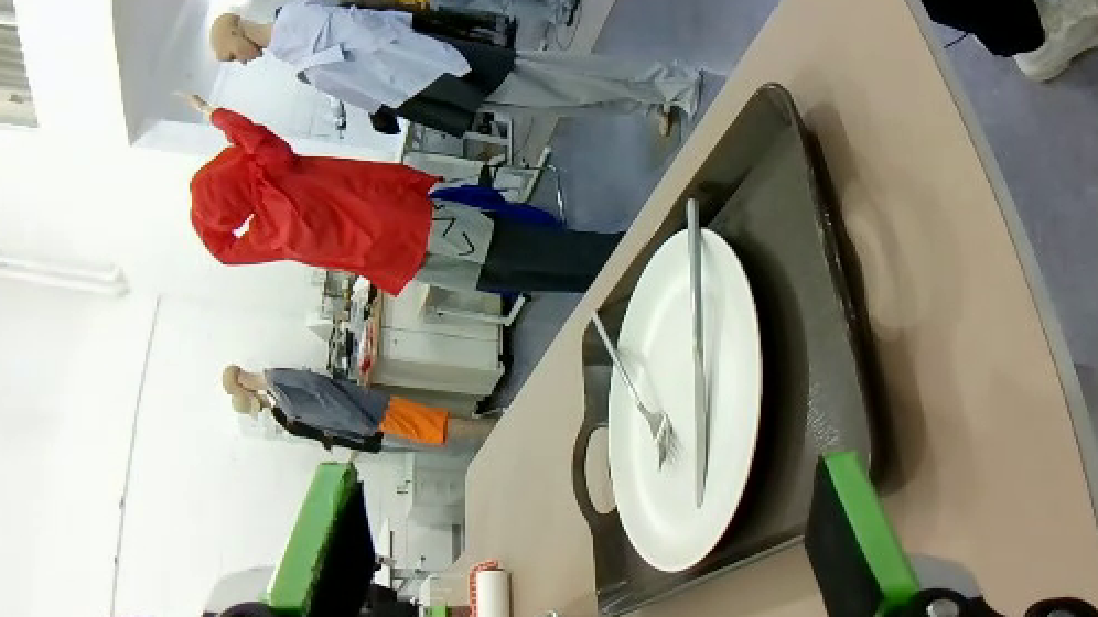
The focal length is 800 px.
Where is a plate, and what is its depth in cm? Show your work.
Position in the image: (680, 386)
Edge pixels: (685, 234), (685, 567)
Apparent size = 567 - 234 = 333 px
True size: about 25.0 cm
Depth = focal length * true size / apparent size = 800 * 25.0 / 333 = 60.1 cm
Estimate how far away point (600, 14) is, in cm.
383.0
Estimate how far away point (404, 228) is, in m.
2.614
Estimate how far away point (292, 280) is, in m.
5.616
